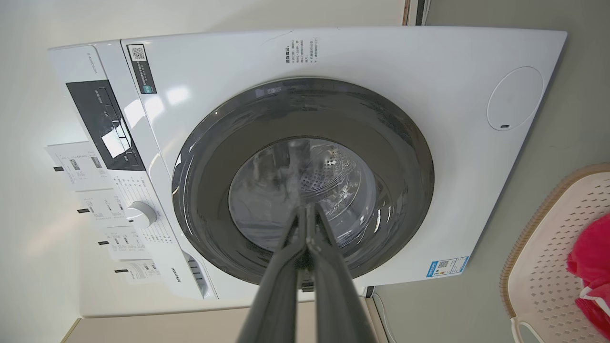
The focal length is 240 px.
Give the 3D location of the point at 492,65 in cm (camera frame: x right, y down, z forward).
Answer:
(27.5, -15.7, 33.0)

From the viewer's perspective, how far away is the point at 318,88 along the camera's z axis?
0.313 metres

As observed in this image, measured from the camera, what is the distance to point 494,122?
0.372 meters

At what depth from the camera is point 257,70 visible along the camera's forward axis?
32.6 cm

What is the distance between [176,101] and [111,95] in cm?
9.8

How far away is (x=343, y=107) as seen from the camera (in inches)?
12.97

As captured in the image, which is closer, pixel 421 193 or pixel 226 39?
pixel 226 39

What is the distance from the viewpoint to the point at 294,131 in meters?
0.352

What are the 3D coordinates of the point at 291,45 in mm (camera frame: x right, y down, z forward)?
(-18, -172, 311)

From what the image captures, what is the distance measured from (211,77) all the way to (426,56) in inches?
12.09

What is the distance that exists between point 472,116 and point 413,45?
15.6 cm

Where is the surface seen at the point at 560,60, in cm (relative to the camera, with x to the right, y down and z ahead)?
(38.8, -17.1, 32.8)

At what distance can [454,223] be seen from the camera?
483 millimetres

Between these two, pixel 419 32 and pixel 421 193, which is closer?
pixel 419 32

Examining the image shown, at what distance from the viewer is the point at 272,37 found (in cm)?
30.6

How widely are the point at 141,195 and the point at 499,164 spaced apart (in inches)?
25.61

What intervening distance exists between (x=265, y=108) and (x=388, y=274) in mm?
488

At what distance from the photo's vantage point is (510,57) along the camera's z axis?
0.325 meters

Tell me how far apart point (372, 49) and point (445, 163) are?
23.5cm

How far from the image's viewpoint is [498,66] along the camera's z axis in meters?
0.331
